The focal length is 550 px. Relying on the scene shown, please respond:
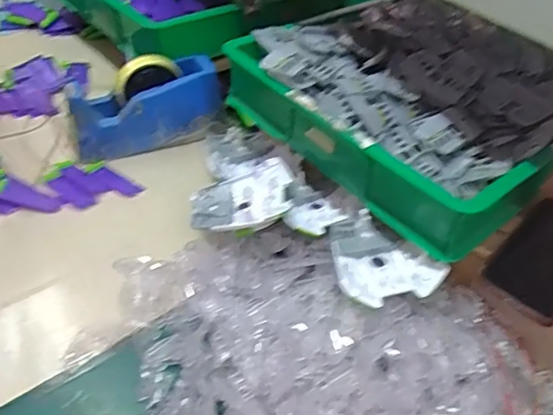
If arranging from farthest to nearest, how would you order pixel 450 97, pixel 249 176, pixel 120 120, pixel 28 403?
pixel 120 120 > pixel 249 176 > pixel 450 97 > pixel 28 403

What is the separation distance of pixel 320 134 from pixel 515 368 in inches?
11.65

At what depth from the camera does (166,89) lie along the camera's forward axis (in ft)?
2.379

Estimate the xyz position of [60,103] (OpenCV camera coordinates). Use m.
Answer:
(-0.316, -0.155, 0.836)

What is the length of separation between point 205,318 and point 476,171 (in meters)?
0.305

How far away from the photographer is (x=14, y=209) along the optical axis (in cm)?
67.6

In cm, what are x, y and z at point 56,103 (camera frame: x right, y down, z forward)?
(-32.7, -15.8, 84.9)

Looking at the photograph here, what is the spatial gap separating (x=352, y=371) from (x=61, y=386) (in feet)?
0.859

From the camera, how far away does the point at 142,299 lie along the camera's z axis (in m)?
0.577

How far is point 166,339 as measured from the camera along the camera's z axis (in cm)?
54.5

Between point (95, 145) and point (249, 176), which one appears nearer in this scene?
point (249, 176)

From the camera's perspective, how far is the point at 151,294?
57.5cm

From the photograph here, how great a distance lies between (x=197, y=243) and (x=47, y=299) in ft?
0.518

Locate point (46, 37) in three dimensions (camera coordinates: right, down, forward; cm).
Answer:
(-39.6, -29.6, 97.6)

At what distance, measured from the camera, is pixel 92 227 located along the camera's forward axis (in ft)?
2.161

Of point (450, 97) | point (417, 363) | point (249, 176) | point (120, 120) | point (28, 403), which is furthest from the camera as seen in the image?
point (120, 120)

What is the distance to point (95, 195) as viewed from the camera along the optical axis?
0.696 m

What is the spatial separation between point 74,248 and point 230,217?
177 millimetres

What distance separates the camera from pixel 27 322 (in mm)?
568

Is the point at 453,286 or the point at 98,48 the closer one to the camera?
the point at 453,286

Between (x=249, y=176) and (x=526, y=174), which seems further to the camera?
(x=249, y=176)

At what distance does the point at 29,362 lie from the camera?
537 mm

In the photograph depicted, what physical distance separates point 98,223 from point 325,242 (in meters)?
0.270
